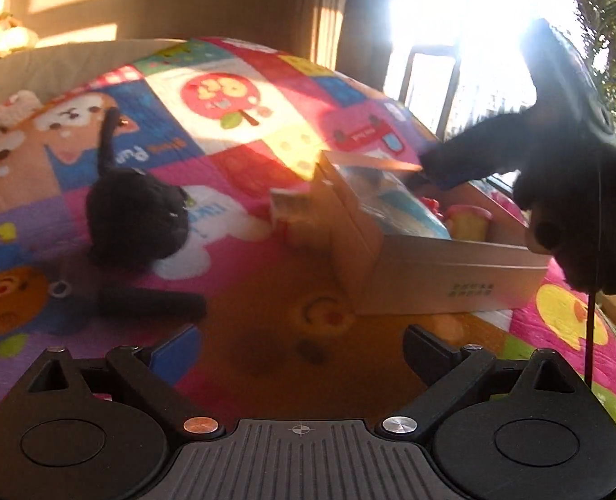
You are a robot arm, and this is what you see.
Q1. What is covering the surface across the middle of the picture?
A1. A colorful cartoon-print cloth

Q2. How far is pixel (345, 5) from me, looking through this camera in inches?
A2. 37.5 in.

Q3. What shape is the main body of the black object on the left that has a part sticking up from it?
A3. Its main body is rounded, roughly like a ball.

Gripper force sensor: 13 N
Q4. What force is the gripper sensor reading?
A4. 13 N

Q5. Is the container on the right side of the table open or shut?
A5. Open

